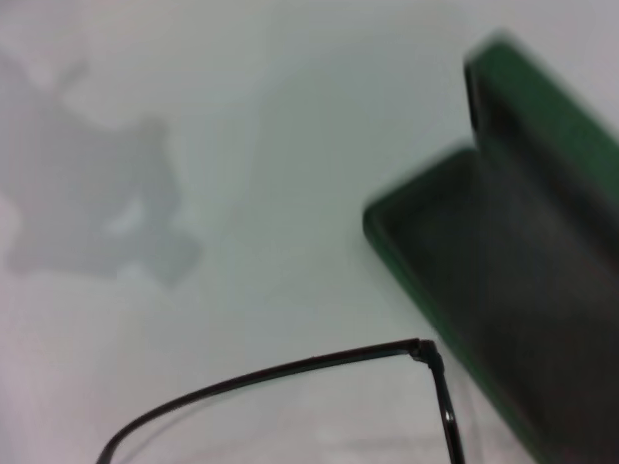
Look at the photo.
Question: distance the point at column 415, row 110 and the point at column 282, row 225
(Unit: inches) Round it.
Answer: 3in

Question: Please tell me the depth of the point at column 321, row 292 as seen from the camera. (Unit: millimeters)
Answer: 226mm

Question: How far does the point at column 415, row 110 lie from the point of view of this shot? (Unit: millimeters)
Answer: 256mm

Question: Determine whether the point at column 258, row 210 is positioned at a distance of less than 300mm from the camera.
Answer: yep

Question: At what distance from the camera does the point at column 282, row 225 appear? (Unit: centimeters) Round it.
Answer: 24cm

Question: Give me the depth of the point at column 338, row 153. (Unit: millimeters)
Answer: 250mm

